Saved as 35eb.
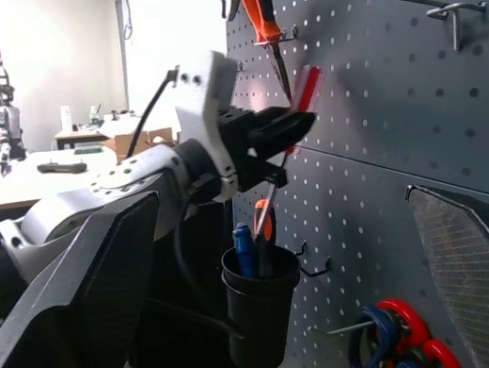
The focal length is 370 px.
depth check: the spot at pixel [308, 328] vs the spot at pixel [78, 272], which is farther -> The spot at pixel [308, 328].
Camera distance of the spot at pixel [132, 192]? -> Roughly 26.9 cm.
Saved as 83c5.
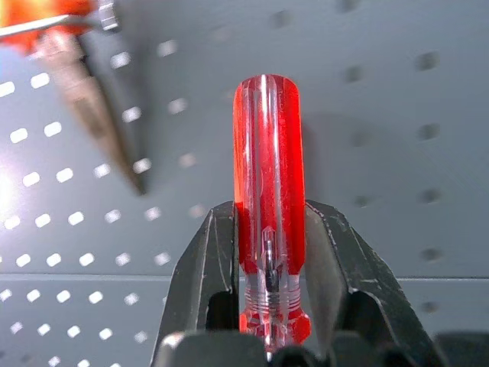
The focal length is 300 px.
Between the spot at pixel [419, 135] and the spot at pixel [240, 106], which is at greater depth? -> The spot at pixel [419, 135].
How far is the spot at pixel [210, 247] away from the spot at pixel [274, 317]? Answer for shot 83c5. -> Roughly 3.5 cm.
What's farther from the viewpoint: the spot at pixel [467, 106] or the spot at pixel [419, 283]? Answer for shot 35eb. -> The spot at pixel [419, 283].
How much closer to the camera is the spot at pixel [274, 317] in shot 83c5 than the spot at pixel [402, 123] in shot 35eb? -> 20.0 cm.
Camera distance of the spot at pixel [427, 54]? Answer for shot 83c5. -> Roughly 12.8 cm.
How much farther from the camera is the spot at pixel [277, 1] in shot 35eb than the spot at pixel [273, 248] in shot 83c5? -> 36.1 cm.
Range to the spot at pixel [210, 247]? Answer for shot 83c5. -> Roughly 7.4 cm.
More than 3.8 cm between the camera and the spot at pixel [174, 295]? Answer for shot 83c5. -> Yes.
